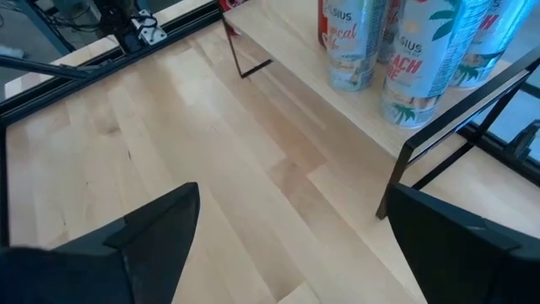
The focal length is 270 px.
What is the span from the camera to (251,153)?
0.487 metres

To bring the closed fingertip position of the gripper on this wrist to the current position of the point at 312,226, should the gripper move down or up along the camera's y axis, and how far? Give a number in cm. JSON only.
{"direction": "down", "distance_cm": 8.8}

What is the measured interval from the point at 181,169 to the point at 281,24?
0.297m

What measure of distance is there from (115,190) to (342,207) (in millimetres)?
392

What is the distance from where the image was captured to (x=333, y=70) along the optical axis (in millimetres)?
321

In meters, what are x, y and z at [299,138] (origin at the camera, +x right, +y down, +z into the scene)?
(0.051, -0.026, 0.488)

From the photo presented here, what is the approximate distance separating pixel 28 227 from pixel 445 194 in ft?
2.235

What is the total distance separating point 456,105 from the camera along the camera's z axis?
258 millimetres

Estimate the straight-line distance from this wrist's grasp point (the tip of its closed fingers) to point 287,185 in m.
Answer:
0.334

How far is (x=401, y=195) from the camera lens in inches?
3.88

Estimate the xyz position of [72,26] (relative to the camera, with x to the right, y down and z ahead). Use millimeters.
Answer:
(-1614, -1033, 2239)

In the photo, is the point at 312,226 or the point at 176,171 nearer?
the point at 312,226

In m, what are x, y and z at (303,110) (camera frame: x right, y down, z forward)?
(0.063, -0.081, 0.524)

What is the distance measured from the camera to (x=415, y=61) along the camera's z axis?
22.5 centimetres

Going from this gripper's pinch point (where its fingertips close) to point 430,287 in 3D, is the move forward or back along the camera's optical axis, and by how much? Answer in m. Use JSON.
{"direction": "back", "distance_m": 0.024}

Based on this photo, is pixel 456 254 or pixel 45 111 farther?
pixel 45 111

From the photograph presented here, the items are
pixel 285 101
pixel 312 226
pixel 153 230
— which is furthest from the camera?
pixel 285 101

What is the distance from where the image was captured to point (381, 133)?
0.294 meters

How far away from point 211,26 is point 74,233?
1.896 ft

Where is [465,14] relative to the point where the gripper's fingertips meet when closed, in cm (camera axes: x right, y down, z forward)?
(12.5, -11.4, 8.0)

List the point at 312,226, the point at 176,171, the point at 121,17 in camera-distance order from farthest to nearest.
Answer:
the point at 121,17 > the point at 176,171 > the point at 312,226

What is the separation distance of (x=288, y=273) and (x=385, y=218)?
0.155 metres

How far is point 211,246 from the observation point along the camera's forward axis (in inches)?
15.94

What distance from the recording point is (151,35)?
2.296 ft

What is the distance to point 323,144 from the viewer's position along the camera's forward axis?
1.553 ft

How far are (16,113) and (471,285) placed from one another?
86.9cm

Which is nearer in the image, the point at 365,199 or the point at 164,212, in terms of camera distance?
the point at 164,212
